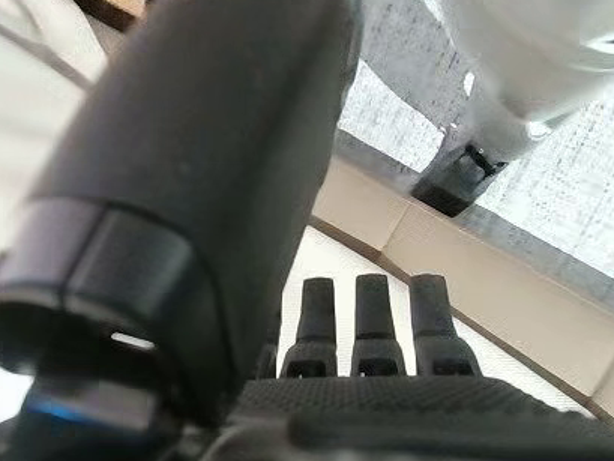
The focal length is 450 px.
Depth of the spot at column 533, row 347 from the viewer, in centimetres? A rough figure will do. about 40 centimetres
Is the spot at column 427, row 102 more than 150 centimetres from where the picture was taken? no
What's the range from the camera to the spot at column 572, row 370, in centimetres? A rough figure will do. about 40 centimetres
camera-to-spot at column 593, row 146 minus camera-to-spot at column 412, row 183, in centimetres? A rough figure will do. about -10 centimetres
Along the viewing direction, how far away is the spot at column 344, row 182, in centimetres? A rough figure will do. about 46 centimetres
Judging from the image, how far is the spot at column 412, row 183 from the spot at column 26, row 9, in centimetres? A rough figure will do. about 50 centimetres
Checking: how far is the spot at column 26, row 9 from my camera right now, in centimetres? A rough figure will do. about 45 centimetres
